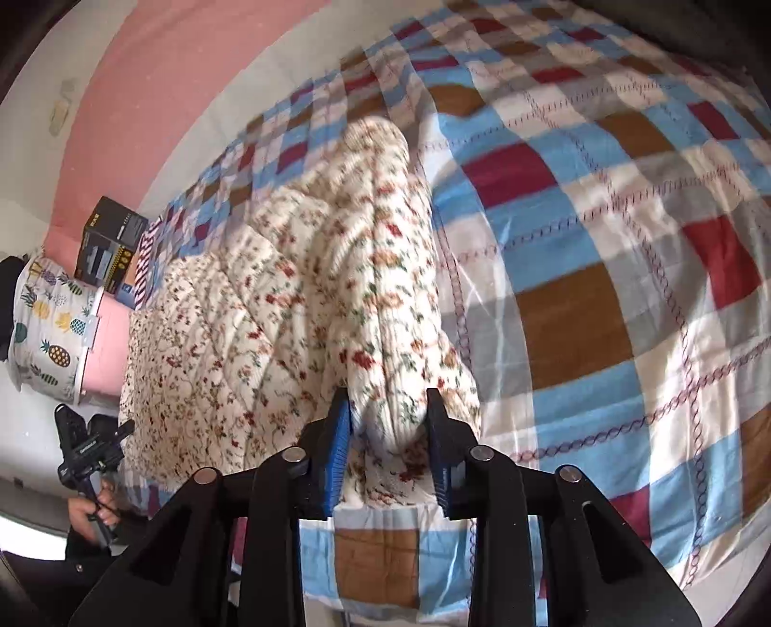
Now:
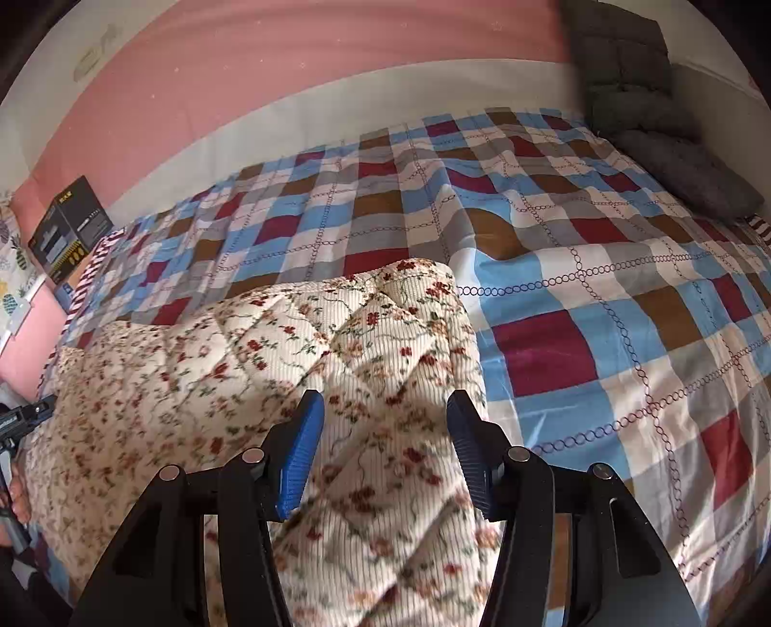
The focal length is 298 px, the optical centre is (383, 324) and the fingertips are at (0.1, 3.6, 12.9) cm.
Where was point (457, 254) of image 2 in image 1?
[424, 122]
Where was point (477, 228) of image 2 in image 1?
[438, 97]
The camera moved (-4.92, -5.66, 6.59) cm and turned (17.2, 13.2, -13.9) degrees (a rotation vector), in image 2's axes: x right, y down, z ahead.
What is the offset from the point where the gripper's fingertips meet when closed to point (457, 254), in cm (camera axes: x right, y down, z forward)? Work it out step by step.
In image 1: (424, 122)
Lens distortion: too large to triangulate
Depth by eye ≈ 24.9 cm
Right of the camera ≈ 6.5 cm
Down from the camera ≈ -6.1 cm
From the fingertips = (right, down, depth) − fingertips = (6.5, -6.1, 24.9) − (0.1, 3.6, 12.9) = (6.4, -9.7, 12.0) cm
Is that point where the fingertips would close? no
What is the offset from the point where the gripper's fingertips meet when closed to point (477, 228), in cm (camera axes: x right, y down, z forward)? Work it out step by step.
In image 1: (438, 97)
Lens distortion: too large to triangulate
Depth by eye ≈ 28.8 cm
Right of the camera ≈ 9.9 cm
Down from the camera ≈ -10.0 cm
From the fingertips = (right, down, depth) − fingertips = (9.9, -10.0, 28.8) − (0.1, 3.6, 12.9) = (9.8, -13.6, 15.9) cm
Is that point where the fingertips would close? no
